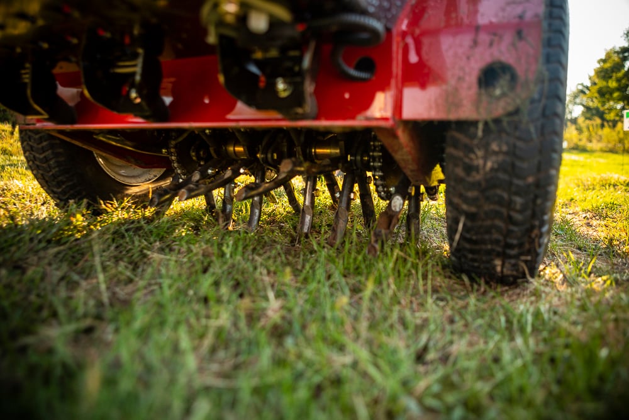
* **the muddy tire seen at (82, 172) vs the metal spike seen at (389, 217) nearer:** the metal spike
* **the rusty metal part seen at (283, 177) width estimate:** 0.032 meters
* **the wheel hub seen at (127, 170)/the black rubber hose seen at (351, 37) farther from lens:** the wheel hub
